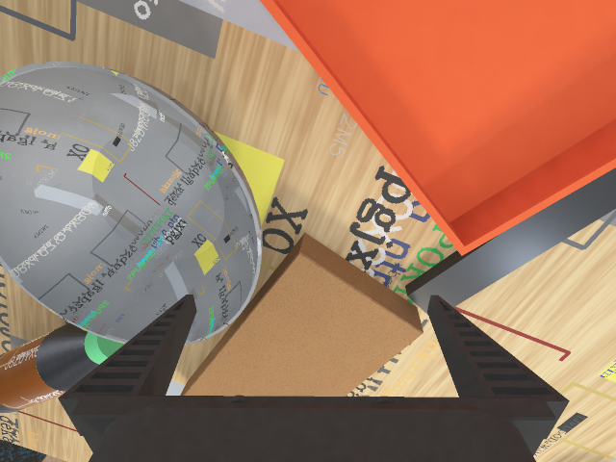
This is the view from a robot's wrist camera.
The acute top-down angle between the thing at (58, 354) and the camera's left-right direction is 29 degrees.
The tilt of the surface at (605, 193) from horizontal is 0 degrees.
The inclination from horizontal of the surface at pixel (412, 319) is 89 degrees.
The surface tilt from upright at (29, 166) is 38 degrees.
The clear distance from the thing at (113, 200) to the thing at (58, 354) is 0.023 m.
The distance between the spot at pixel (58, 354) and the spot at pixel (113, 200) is 0.115 m.
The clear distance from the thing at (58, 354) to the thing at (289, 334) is 0.050 m.
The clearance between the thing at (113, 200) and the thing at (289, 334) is 0.015 m.
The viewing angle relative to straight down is 28 degrees.
